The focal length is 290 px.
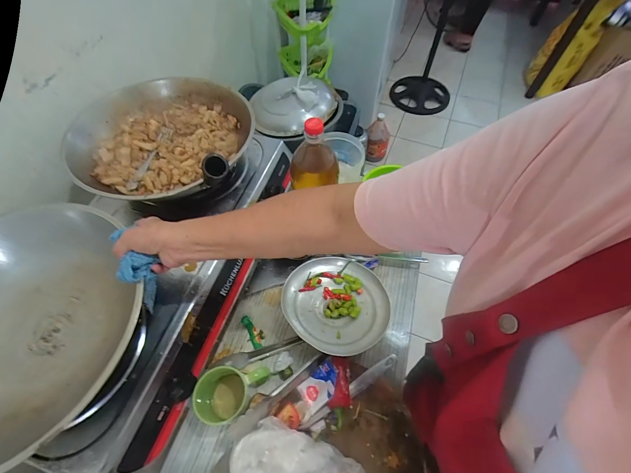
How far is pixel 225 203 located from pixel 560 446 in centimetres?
60.6

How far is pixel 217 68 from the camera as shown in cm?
132.5

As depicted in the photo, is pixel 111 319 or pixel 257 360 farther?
pixel 257 360

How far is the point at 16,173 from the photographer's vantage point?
0.59 m

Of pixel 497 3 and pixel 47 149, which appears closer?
pixel 47 149

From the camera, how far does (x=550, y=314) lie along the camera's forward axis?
19.0 cm

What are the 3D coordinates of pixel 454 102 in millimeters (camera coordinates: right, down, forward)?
(953, -915, 2018)

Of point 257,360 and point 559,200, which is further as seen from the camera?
point 257,360

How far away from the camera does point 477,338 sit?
0.25 metres

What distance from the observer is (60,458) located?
1.309 ft

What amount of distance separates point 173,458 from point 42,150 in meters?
0.65

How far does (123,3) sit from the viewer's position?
1114 millimetres

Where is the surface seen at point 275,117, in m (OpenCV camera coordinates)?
(-0.128, -0.381, 0.943)

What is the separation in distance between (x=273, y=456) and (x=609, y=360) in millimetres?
423

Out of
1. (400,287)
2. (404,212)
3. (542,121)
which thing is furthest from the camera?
(400,287)

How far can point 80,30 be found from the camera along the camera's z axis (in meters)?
1.16

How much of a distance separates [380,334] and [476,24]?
2.41 meters

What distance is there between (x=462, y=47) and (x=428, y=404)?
238.8 cm

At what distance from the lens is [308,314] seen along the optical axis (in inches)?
22.76

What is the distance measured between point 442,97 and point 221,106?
1876mm

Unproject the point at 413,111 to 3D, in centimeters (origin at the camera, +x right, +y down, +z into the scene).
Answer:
(64.7, -82.0, 193.9)

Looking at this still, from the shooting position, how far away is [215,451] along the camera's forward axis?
49.4cm

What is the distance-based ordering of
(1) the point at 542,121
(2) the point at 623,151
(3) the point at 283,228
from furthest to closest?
1. (3) the point at 283,228
2. (1) the point at 542,121
3. (2) the point at 623,151
